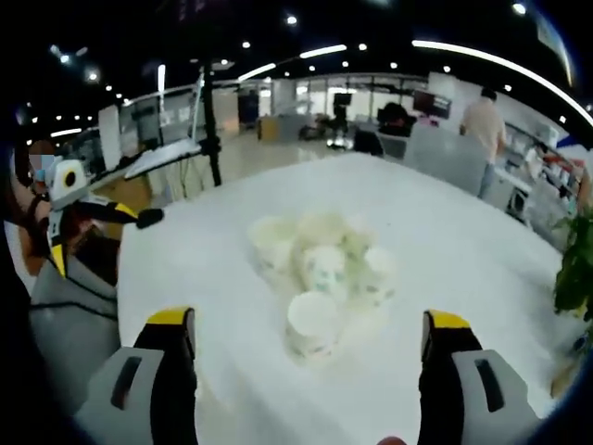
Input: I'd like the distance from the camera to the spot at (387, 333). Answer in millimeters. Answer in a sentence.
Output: In camera coordinates, the spot at (387, 333) has a depth of 225 mm.
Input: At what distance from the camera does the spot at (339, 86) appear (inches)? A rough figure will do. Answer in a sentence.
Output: The estimated depth of the spot at (339, 86) from the camera is 179 in.
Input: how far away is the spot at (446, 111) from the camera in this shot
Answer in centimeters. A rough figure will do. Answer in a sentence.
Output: The spot at (446, 111) lies at roughly 196 cm from the camera.
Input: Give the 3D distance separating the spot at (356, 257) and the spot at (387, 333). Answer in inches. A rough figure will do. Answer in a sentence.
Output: The distance of the spot at (356, 257) from the spot at (387, 333) is about 5 in.
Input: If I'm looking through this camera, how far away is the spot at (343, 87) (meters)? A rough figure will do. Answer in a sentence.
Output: The camera is separated from the spot at (343, 87) by 4.53 m.
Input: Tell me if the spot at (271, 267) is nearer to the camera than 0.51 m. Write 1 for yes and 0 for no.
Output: 1
